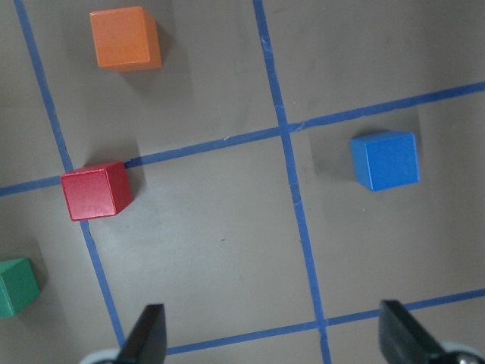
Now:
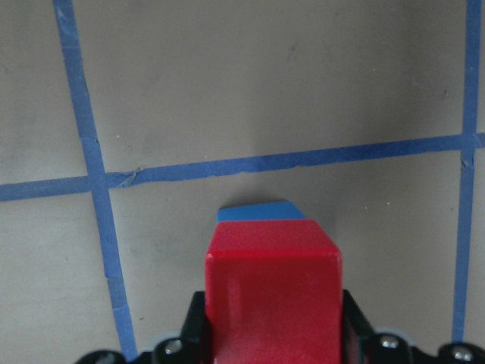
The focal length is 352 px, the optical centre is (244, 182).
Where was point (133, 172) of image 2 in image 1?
[303, 122]
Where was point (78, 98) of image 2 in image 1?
[273, 85]
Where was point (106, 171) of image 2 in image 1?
[288, 123]
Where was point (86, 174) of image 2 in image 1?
[278, 125]
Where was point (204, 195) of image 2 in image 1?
[342, 131]
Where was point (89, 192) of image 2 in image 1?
[279, 136]
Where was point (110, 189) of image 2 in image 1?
[290, 133]
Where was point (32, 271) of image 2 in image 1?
[249, 184]
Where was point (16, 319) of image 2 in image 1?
[240, 213]
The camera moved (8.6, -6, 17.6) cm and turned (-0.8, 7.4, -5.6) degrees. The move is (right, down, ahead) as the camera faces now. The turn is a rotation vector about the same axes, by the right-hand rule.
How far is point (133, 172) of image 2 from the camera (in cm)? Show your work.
Same point in image 1: (303, 122)
Lens distortion: small
Without the rotation = (303, 122) rotated by (0.8, -7.4, 5.6) degrees = (263, 122)
Disparity in x = 263 - 133 = 130 px
Pixels from centre = 263 - 244 = 19 px
Depth = (focal length * move right - pixels from centre * move ahead) / disparity = (352 * 8.6 - 19 * 17.6) / 130 = (3027.2 - 334.4) / 130 = 2692.8 / 130 = 20.7 cm
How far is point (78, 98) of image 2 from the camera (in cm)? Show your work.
Same point in image 1: (273, 85)
Lens distortion: small
Without the rotation = (273, 85) rotated by (0.8, -7.4, 5.6) degrees = (237, 81)
Disparity in x = 237 - 78 = 159 px
Pixels from centre = 237 - 244 = -7 px
Depth = (focal length * move right - pixels from centre * move ahead) / disparity = (352 * 8.6 - (-7) * 17.6) / 159 = (3027.2 - (-123.2)) / 159 = 3150.4 / 159 = 19.8 cm
